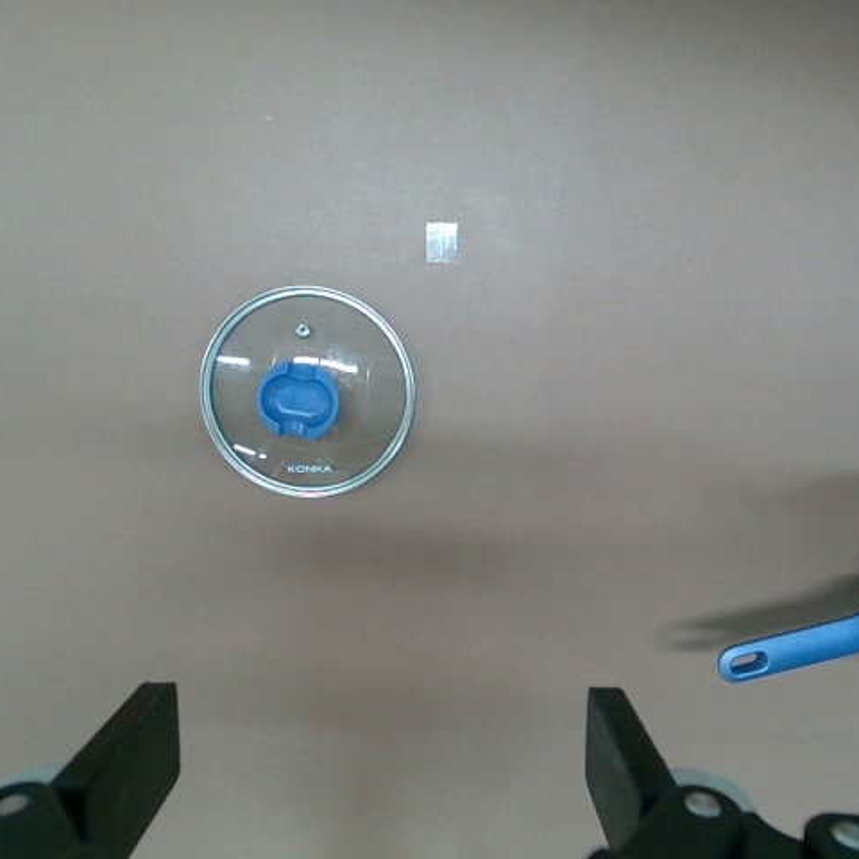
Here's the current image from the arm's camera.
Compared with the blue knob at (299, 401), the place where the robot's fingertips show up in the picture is lower.
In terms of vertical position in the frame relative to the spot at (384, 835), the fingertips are further up.
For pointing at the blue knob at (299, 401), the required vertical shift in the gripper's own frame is up.
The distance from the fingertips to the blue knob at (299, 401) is 14.6 in.
